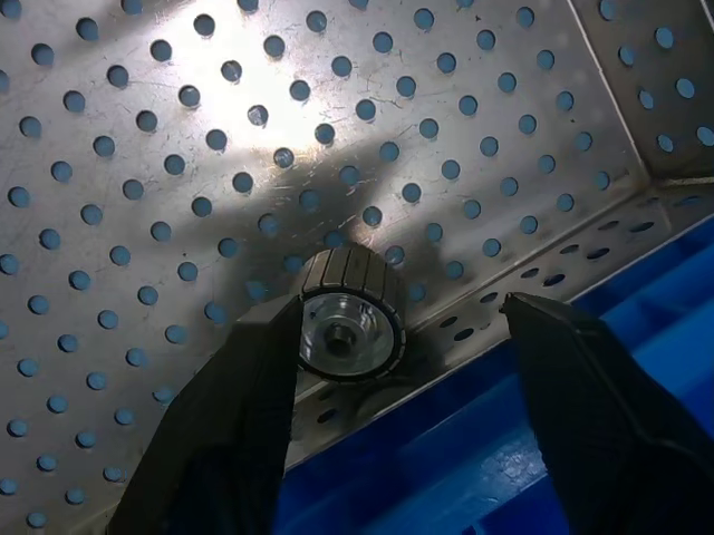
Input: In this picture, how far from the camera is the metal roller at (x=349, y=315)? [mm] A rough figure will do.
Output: The metal roller at (x=349, y=315) sits about 124mm away.
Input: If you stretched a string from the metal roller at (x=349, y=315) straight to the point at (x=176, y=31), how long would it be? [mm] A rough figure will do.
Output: It comes to 99mm.
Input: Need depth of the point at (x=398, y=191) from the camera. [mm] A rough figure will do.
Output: Its depth is about 142mm.
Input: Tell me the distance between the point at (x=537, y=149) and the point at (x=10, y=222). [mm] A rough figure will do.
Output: roughly 168mm
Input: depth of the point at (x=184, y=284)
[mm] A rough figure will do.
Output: The camera is 139mm from the point at (x=184, y=284).
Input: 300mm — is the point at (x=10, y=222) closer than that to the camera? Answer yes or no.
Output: yes
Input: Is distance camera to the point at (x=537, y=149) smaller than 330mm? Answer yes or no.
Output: yes
